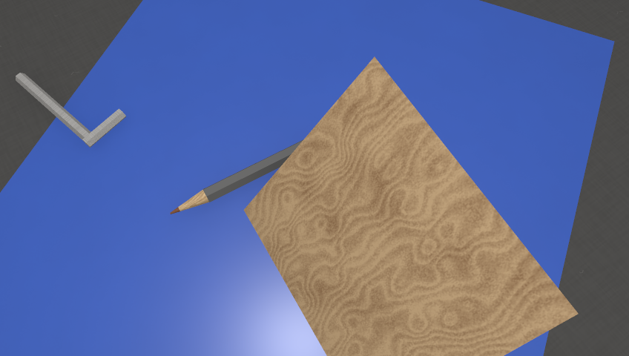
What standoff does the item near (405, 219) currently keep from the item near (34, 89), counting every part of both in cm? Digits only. 10.5
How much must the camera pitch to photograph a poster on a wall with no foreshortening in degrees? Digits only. 65
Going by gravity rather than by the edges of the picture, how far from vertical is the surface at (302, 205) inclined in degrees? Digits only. 42
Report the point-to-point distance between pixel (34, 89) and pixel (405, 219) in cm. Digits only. 26.6
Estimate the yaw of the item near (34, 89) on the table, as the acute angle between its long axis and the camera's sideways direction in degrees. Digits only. 40
